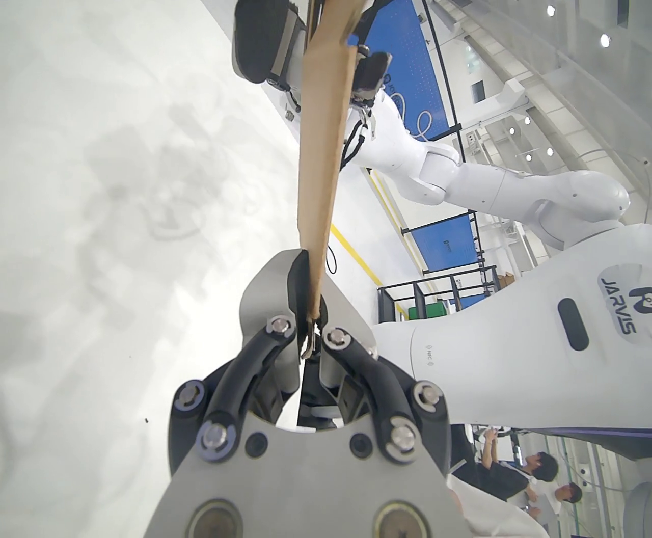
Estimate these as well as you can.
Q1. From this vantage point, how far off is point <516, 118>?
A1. ~438.6 centimetres

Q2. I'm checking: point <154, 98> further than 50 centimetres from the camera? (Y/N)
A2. N

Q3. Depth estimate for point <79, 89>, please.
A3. ~22.6 centimetres

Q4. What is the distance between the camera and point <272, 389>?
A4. ~8.4 centimetres

